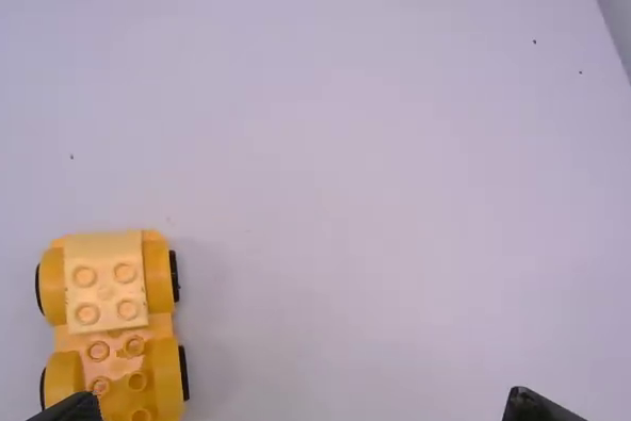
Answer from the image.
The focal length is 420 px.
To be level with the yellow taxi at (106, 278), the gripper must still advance 88 millimeters.
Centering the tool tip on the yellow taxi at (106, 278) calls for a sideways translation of 84 millimeters to the left.
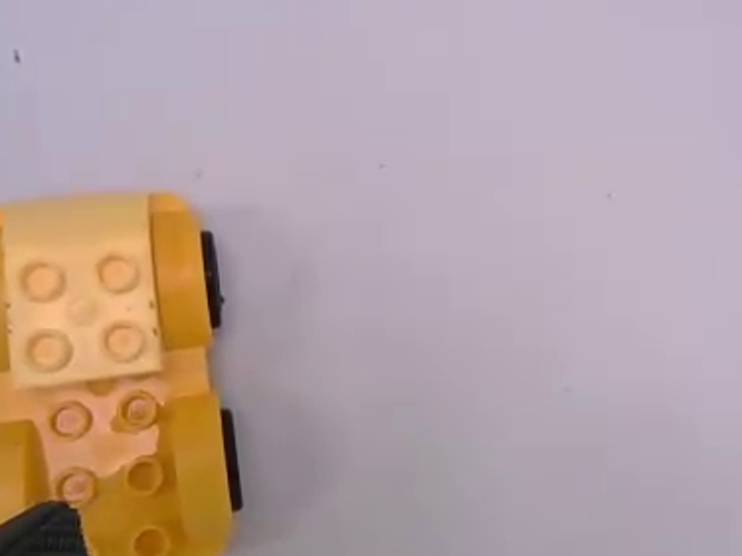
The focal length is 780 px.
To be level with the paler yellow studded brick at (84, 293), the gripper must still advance 85 millimeters.
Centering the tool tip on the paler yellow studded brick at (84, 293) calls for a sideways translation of 85 millimeters to the left.
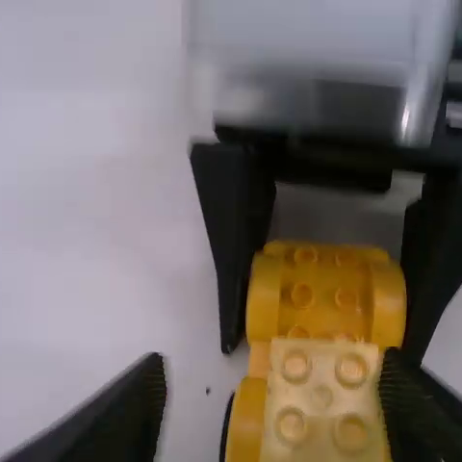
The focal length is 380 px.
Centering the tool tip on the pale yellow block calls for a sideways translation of 13 millimeters to the right.
